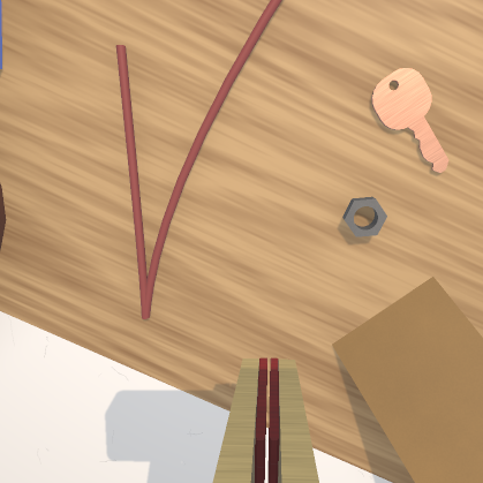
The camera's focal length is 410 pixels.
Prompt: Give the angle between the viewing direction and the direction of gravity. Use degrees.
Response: 15 deg

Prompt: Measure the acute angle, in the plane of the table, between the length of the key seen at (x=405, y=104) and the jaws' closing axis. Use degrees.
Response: 55 deg

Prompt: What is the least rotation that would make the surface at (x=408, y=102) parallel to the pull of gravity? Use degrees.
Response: 90 deg

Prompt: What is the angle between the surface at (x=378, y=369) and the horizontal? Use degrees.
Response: 37 deg

